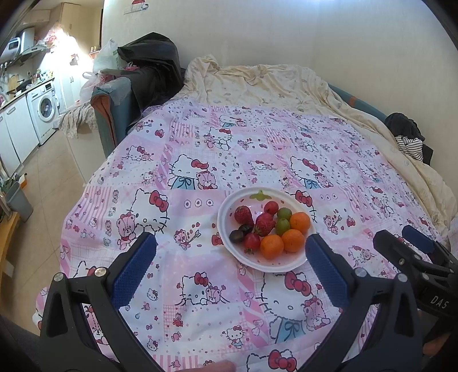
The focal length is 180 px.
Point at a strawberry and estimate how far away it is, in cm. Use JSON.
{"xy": [263, 226], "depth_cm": 30.0}
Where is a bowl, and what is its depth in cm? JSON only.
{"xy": [255, 198], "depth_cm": 38.5}
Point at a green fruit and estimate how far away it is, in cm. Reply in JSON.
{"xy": [282, 226], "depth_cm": 32.0}
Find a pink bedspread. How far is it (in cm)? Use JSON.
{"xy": [199, 308], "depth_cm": 20.3}
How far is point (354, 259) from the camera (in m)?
0.27
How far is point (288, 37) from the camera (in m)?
1.15
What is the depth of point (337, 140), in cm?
67.0
